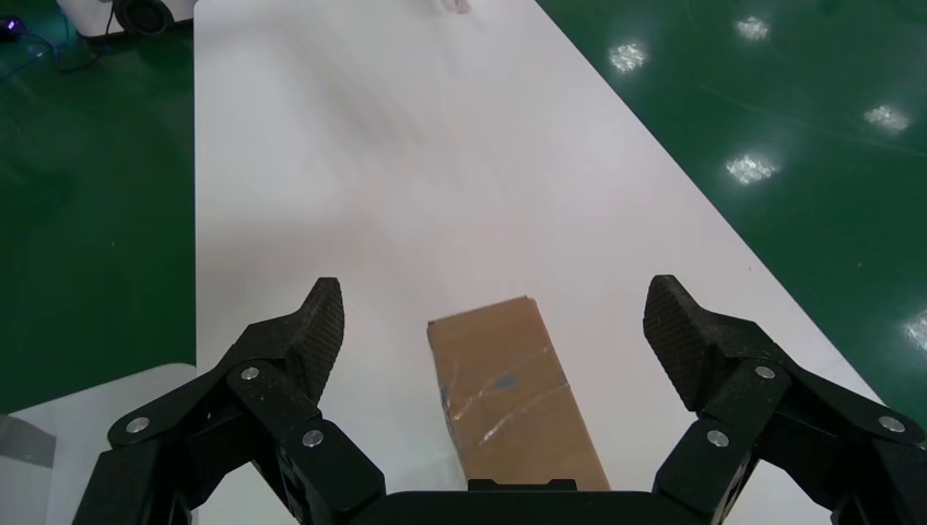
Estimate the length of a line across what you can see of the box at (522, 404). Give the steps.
Actual size ≈ 5.1 cm
Edge pixels: (449, 431), (569, 387)
Apparent size = √((569 − 449)² + (431 − 387)²) = 128 px
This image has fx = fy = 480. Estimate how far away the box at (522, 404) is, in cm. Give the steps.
Depth = focal length × actual size ÷ apparent size = 480 × 5.1 ÷ 128 = 19.1 cm
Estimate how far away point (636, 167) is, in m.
0.57
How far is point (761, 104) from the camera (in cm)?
156.7
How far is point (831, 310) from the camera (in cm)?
117.9
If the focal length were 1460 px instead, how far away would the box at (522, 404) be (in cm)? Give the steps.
Depth = focal length × actual size ÷ apparent size = 1460 × 5.1 ÷ 128 = 58.2 cm
